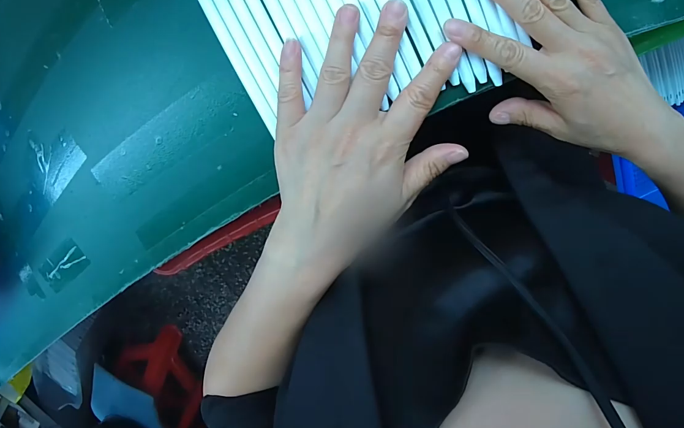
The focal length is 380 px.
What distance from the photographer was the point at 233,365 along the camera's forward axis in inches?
11.69

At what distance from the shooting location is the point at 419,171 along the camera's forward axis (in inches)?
9.83

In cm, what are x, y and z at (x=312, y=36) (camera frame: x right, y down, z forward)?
(-2.3, -11.7, 23.1)

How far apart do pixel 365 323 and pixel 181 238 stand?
7.54 inches

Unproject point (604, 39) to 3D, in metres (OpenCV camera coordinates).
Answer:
(0.168, -0.122, 0.186)

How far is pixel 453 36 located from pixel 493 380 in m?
0.200

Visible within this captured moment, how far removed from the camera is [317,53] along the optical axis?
0.235m

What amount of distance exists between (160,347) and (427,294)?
168.2 cm

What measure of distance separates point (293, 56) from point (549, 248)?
19.6 cm

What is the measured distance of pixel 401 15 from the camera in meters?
0.208

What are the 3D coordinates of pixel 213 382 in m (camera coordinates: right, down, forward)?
(-0.125, 0.154, 0.316)

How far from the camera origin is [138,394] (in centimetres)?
117.5

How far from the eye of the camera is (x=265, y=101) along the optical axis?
0.254 metres

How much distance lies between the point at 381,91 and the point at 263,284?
0.155 meters

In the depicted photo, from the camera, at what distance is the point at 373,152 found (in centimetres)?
23.2

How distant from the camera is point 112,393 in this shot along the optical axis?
3.814 feet

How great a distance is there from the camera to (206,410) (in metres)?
0.309
